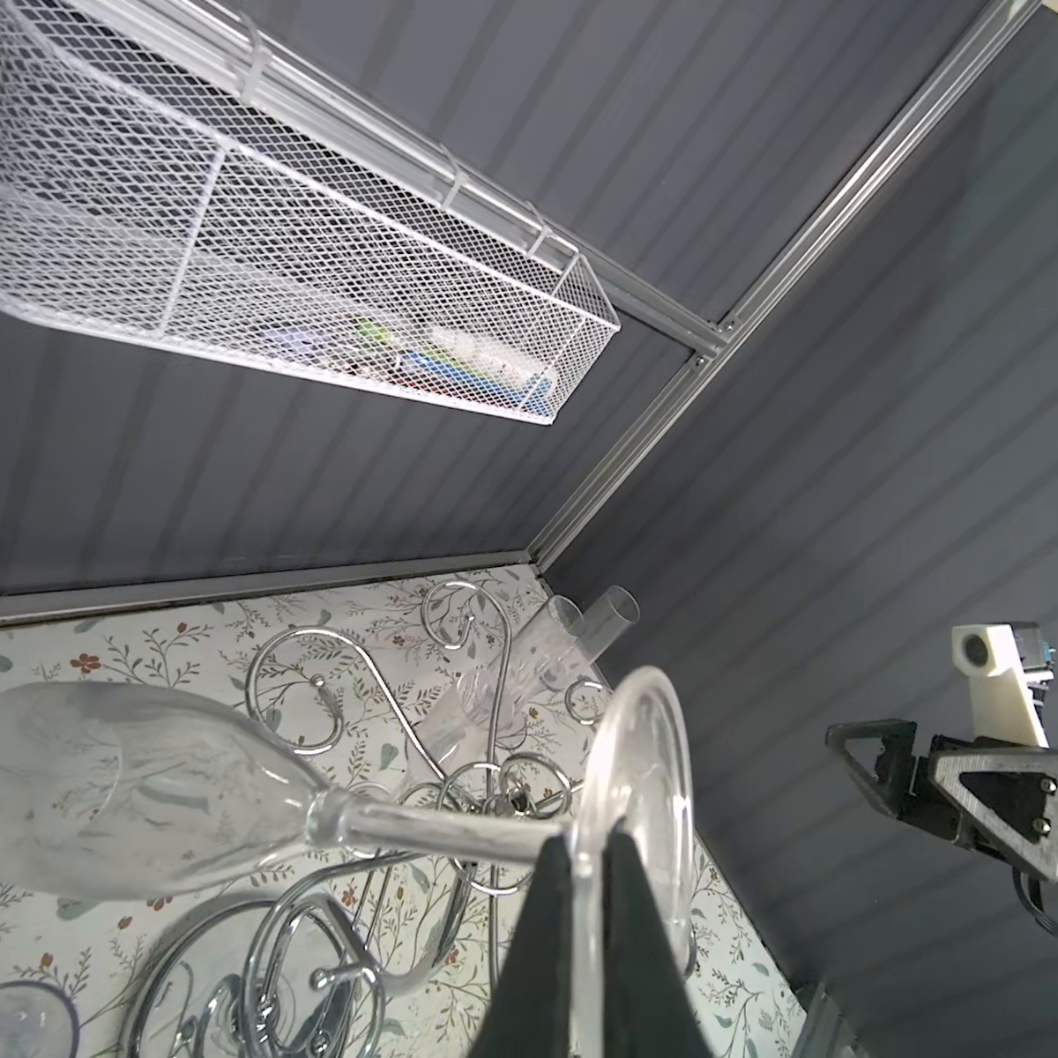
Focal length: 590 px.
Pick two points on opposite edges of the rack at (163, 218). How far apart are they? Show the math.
Physical span ~ 16.1 cm
Edges: (245, 365), (304, 70)
Span in pixels = sqrt((304 - 245)**2 + (365 - 70)**2) = 301 px
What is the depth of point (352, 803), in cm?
12.4
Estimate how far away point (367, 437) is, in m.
0.625
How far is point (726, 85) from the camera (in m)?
0.541
